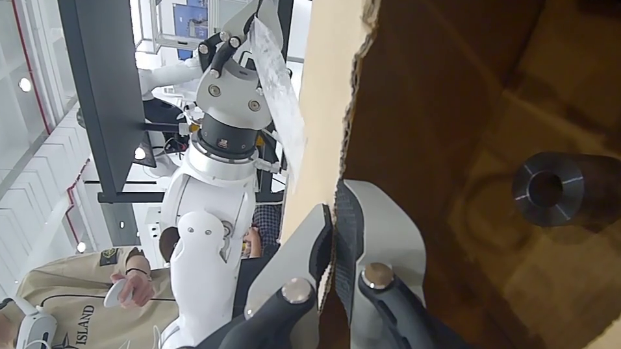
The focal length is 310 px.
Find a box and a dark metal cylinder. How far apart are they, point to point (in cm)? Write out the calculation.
Box: pixel (582, 0), depth ≈ 18.3 cm
Dark metal cylinder: pixel (556, 188), depth ≈ 15.8 cm
Gap in the image plane ≈ 12.2 cm
Depth gap = 18.3 - 15.8 = 2.5 cm
Straight-line distance = √(gap in the image plane² + depth gap²) = √(12.2² + 2.5²) = 12.5 cm
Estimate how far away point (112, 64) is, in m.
0.629
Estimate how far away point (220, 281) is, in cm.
36.8
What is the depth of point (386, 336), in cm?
7.6
